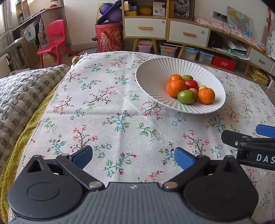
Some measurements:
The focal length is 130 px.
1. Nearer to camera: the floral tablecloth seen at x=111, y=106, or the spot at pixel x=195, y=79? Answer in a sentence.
That would be the floral tablecloth seen at x=111, y=106.
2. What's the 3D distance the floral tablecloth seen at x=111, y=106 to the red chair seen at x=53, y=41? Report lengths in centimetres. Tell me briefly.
135.2 centimeters or so.
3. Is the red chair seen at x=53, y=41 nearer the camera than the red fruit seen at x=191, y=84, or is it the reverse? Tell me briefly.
Going with the red fruit.
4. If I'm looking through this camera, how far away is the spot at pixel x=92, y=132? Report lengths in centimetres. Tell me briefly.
About 21.6 centimeters.
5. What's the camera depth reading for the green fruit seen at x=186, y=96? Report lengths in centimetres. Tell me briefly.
About 21.9 centimeters.
